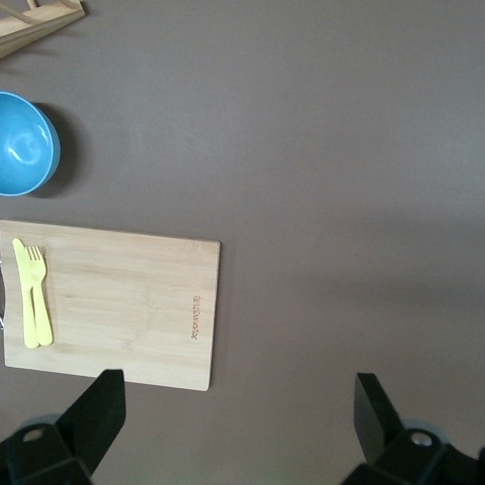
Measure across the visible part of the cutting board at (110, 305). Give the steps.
True span ≈ 32.8 cm
Edge pixels: (4, 295), (215, 316)
Apparent span = √((215 - 4)² + (316 - 295)²) = 212 px
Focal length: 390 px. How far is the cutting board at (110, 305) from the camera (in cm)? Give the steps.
Distance from the camera = focal length · true span / apparent span = 390 · 32.8 / 212 = 60.3 cm
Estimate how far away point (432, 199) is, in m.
0.558
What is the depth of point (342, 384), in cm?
61.5
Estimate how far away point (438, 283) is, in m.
0.580
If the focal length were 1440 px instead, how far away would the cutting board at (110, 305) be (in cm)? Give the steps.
Distance from the camera = focal length · true span / apparent span = 1440 · 32.8 / 212 = 222.8 cm
